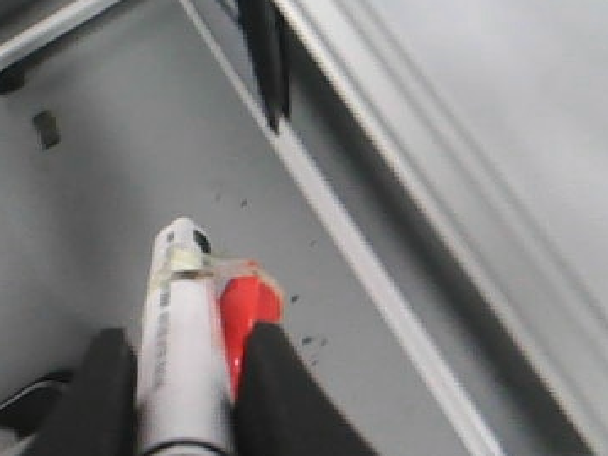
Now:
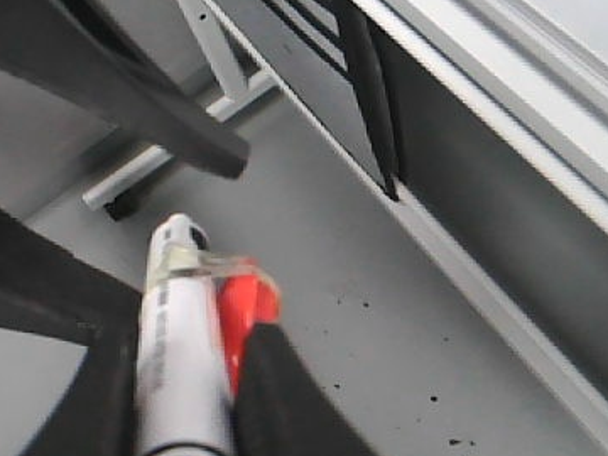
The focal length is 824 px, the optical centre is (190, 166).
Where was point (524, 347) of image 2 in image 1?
[379, 294]
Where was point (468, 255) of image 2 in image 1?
[339, 203]
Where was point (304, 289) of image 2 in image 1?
[185, 183]
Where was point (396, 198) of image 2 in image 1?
[276, 130]
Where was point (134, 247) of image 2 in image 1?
[16, 123]
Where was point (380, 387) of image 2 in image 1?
hidden
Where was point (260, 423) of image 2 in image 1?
on the gripper
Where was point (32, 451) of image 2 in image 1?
on the gripper
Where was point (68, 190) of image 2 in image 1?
out of view
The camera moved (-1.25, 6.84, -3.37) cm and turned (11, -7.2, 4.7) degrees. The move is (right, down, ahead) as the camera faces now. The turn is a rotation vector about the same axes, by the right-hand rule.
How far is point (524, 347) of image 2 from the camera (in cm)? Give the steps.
In image 1: (379, 294)
Lens distortion: small
Corrected for the turn = (379, 294) rotated by (-11, 7.2, -4.7) degrees = (522, 450)
Disparity in y = 450 - 347 = 103 px
Pixels from centre = 450 - 166 = 284 px
Depth = (focal length * move down - pixels from centre * move ahead) / disparity = (824 * 6.84 - 284 * (-3.37)) / 103 = (5636.16 - (-957.08)) / 103 = 6593.24 / 103 = 64.0 cm
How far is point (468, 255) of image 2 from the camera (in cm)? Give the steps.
In image 1: (339, 203)
Lens distortion: small
Corrected for the turn = (339, 203) rotated by (-11, 7.2, -4.7) degrees = (464, 351)
Disparity in y = 351 - 255 = 96 px
Pixels from centre = 351 - 166 = 185 px
Depth = (focal length * move down - pixels from centre * move ahead) / disparity = (824 * 6.84 - 185 * (-3.37)) / 96 = (5636.16 - (-623.45)) / 96 = 6259.61 / 96 = 65.2 cm
